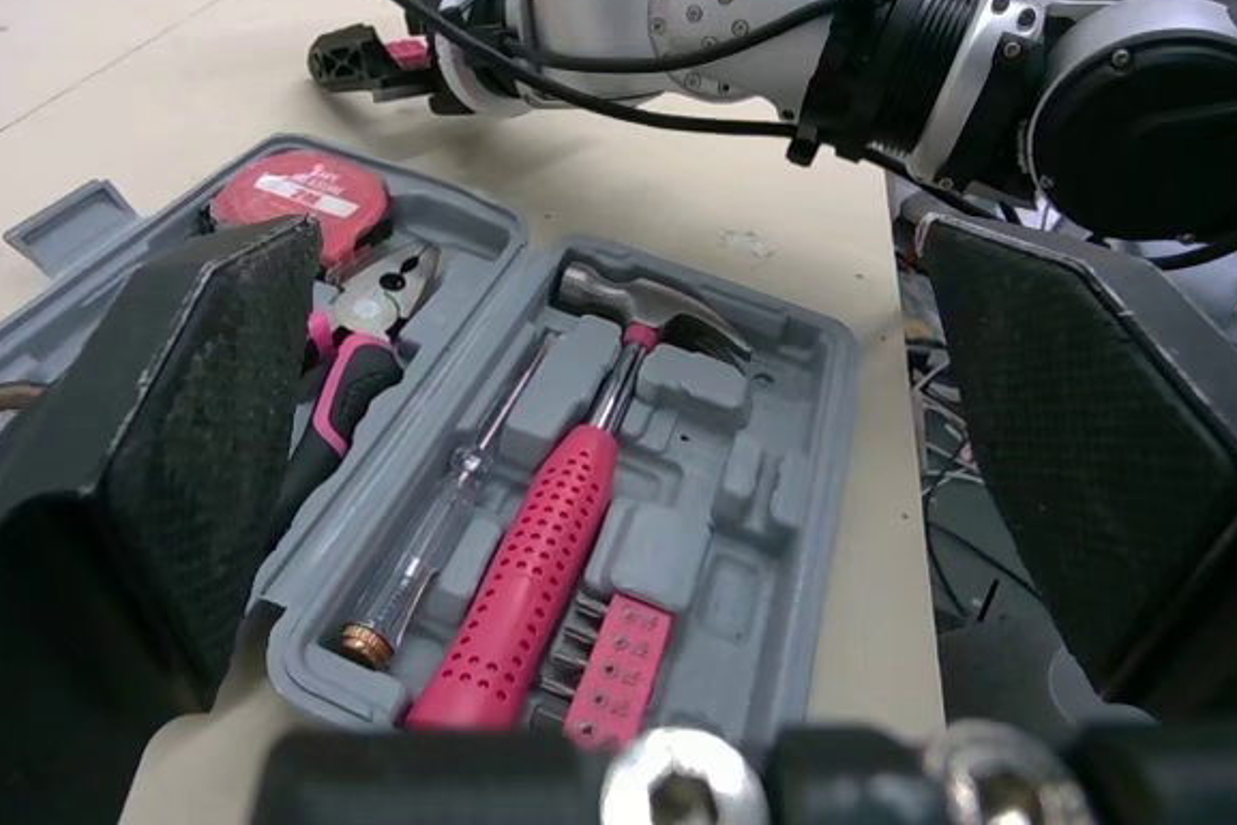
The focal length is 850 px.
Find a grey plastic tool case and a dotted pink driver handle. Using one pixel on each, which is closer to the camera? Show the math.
Grey plastic tool case: pixel (719, 526), depth: about 24.4 cm
Dotted pink driver handle: pixel (477, 691), depth: about 18.5 cm
Comparison: 18.5 < 24.4
Closer: dotted pink driver handle
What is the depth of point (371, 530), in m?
0.216
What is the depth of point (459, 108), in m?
0.398
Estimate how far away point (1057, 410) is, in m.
0.072
